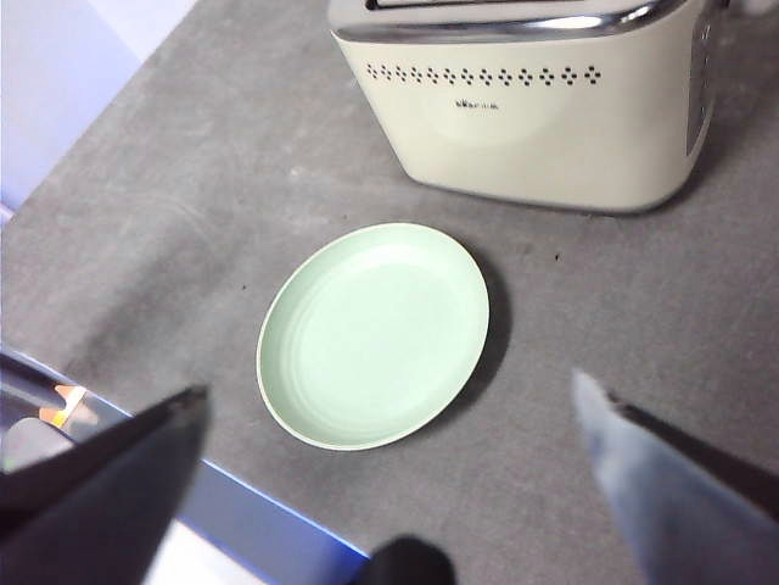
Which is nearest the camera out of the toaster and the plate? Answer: the toaster
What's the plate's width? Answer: about 7.7 inches
